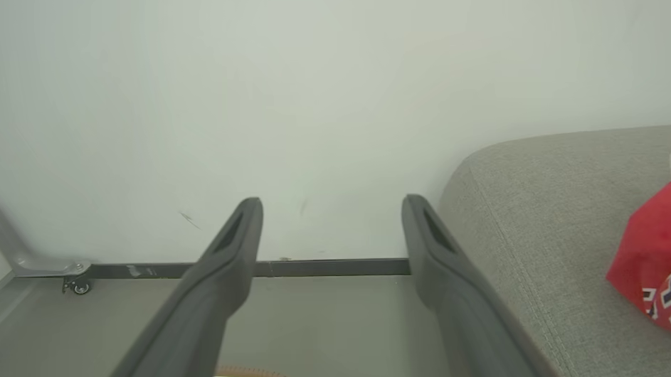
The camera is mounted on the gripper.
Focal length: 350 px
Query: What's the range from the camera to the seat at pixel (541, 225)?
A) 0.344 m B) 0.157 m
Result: A
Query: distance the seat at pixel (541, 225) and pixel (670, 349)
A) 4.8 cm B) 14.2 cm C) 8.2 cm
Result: B
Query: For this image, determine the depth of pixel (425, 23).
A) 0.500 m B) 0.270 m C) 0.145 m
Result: A
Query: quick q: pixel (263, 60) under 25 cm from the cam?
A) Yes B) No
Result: B
